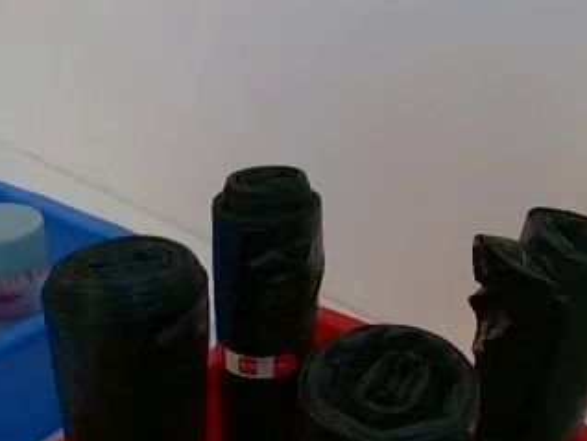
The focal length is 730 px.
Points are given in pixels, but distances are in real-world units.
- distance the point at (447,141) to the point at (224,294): 18cm
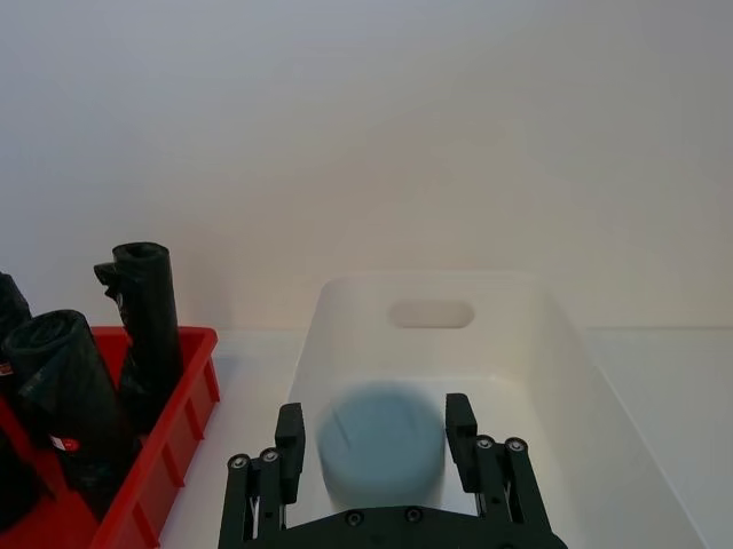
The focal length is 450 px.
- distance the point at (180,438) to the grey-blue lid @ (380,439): 27cm
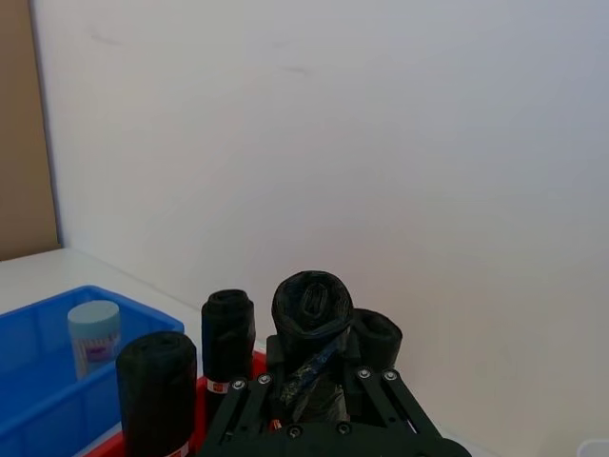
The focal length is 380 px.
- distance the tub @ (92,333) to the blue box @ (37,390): 9cm
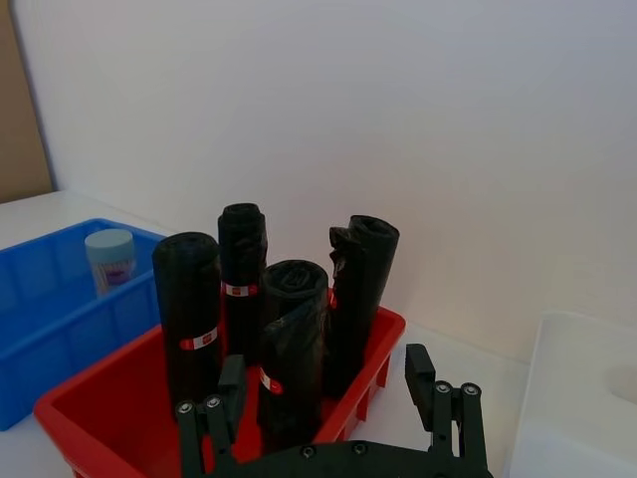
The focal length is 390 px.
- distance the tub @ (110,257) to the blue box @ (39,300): 12cm
